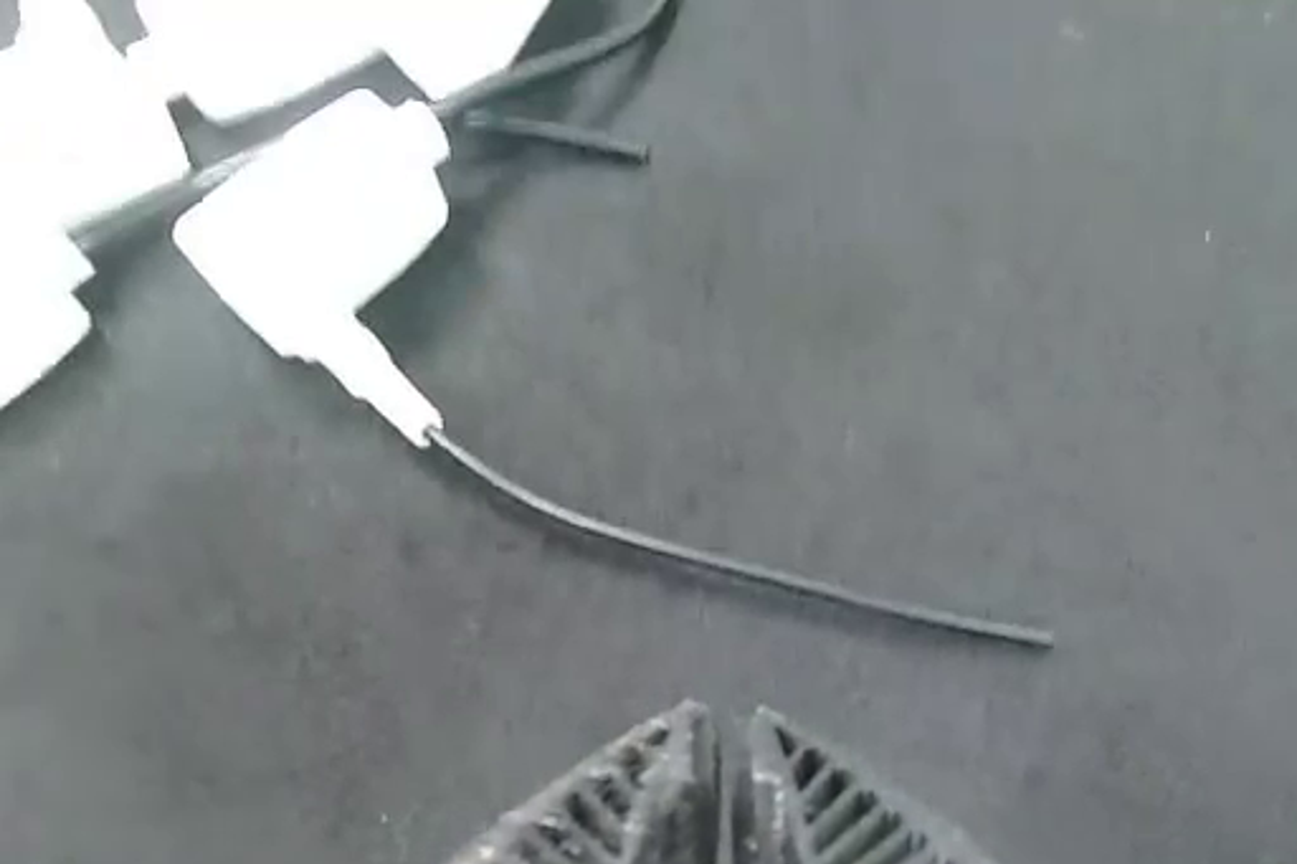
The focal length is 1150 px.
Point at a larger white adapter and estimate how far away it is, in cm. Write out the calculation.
Pixel: (312, 229)
Edge pixels: (281, 353), (442, 192)
Size in pixels = √((442 - 281)² + (353 - 192)²) = 228 px
Real size ≈ 4.7 cm
Depth = focal length · real size / size in pixels = 1150 · 4.7 / 228 = 23.7 cm
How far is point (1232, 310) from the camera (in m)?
0.242
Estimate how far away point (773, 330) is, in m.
0.242
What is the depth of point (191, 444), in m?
0.236
